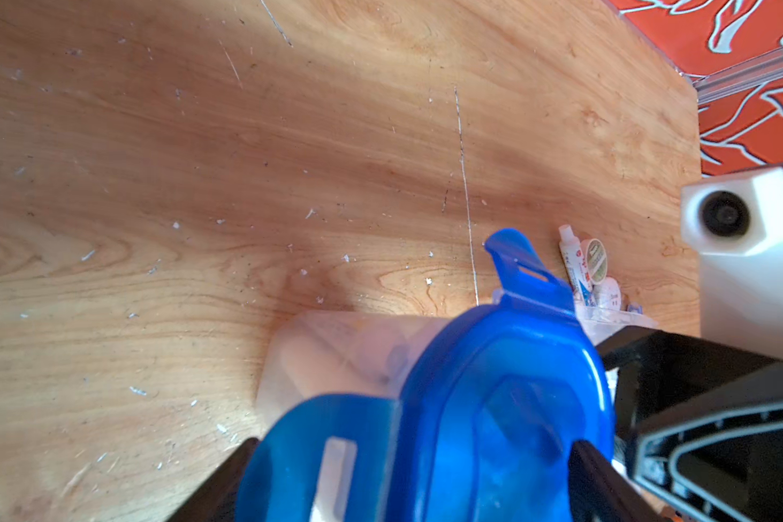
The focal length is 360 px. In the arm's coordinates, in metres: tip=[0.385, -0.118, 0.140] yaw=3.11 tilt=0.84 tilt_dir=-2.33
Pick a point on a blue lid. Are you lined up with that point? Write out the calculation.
Blue lid: at (458, 513)
Going straight down, the gripper lands at: (423, 458)
Gap right in the picture ≈ -0.004 m
Gap up in the picture ≈ -0.004 m
Picture right, in the arm's axes = (cos(yaw), sin(yaw)) = (cos(3.11), sin(3.11)) = (-1.000, 0.032)
Picture up, in the arm's axes = (-sin(yaw), cos(yaw)) = (-0.032, -1.000)
Move = gap right · picture right + gap up · picture up = -0.004 · (-1.000, 0.032) + (-0.004) · (-0.032, -1.000) = (0.004, 0.004) m
Goal = tip + move = (0.385, -0.118) + (0.004, 0.004) = (0.389, -0.114) m
Length of the move = √(0.004² + 0.004²) = 0.006 m
Lined up (within 0.02 m)? 0.006 < 0.02, so yes
